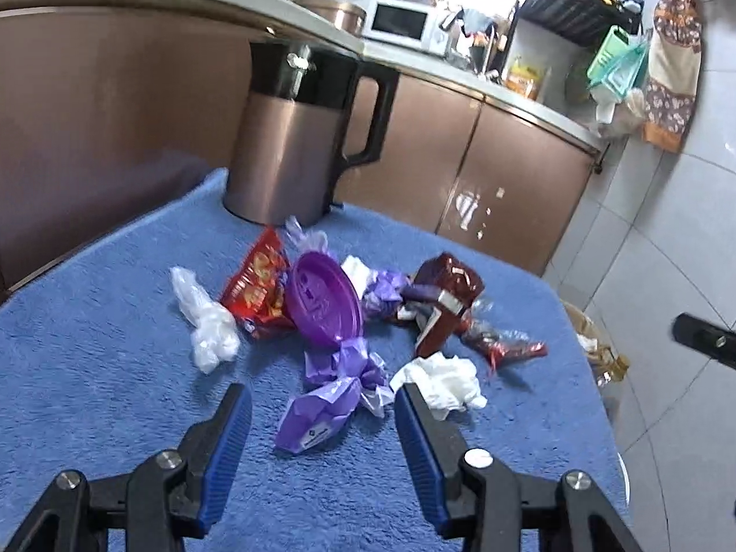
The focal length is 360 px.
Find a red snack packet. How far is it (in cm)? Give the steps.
Position in the image: (259, 285)
Edge pixels: (253, 244), (257, 336)
Span in pixels = √((257 − 253)² + (336 − 244)²) = 92 px
Real span ≈ 7.4 cm
Distance = focal length × real span ÷ span in pixels = 360 × 7.4 ÷ 92 = 29.0 cm
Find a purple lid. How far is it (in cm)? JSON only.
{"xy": [322, 305], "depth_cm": 29.8}
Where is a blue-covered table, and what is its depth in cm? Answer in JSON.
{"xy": [97, 371], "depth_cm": 21.3}
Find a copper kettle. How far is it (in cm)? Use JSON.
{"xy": [294, 139], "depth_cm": 39.9}
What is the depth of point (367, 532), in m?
0.172
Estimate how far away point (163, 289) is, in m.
0.302
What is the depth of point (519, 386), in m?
0.298
